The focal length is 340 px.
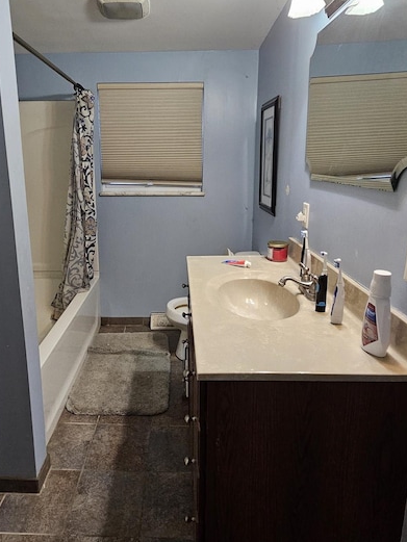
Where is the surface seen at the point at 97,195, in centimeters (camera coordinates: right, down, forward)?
(-90, -65, 275)

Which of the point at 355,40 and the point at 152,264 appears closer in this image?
the point at 355,40

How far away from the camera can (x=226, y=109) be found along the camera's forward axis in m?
2.68

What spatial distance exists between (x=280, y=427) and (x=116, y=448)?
1174 millimetres

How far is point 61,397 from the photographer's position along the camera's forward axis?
2027 millimetres

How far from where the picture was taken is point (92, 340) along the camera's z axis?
2764mm

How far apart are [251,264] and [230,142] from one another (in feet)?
4.52

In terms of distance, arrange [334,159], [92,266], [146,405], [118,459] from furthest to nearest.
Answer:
1. [92,266]
2. [146,405]
3. [118,459]
4. [334,159]

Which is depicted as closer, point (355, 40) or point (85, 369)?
point (355, 40)

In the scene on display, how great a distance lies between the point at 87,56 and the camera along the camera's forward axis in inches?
96.3

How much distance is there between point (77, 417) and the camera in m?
2.01

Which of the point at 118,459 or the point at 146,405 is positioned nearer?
the point at 118,459

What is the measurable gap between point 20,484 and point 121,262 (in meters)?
1.75

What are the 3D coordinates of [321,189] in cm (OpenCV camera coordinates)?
(50, -37, 154)

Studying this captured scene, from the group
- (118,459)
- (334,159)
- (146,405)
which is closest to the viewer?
(334,159)

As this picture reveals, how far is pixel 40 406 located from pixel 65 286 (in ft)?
3.82

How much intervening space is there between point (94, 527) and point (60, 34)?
275cm

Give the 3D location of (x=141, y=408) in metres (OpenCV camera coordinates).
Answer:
(-0.39, 0.79, 2.10)

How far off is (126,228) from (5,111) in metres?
1.77

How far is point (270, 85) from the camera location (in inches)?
89.4

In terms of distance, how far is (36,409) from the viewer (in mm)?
1531

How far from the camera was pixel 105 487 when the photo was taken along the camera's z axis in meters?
1.62

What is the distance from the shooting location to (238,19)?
79.4 inches
